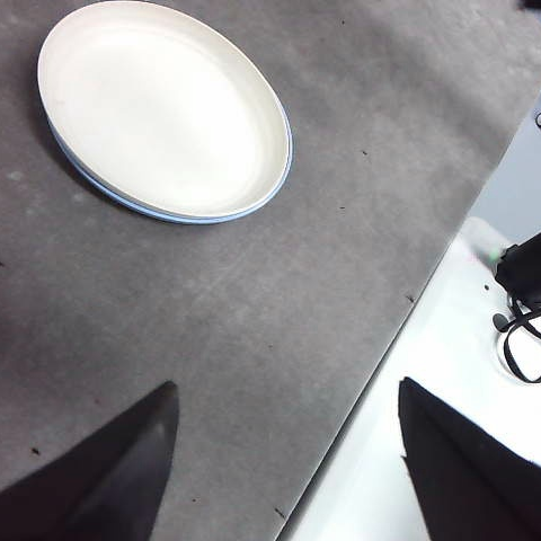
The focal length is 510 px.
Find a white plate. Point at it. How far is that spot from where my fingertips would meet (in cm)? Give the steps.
Where the fingertips would meet: at (294, 394), depth ≈ 12.3 cm
White plate: at (160, 109), depth ≈ 43.4 cm
Forward = object depth - fingertip depth = 43.4 - 12.3 = 31.1 cm
Right of the fingertips ≈ -11.1 cm
Down from the fingertips ≈ -16.6 cm
Distance = √(forward² + right² + down²) = √(31.1² + (-11.1)² + (-16.6)²) = 37.0 cm
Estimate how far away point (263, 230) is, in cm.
43.5
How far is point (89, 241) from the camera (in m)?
0.366
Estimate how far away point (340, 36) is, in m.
0.590
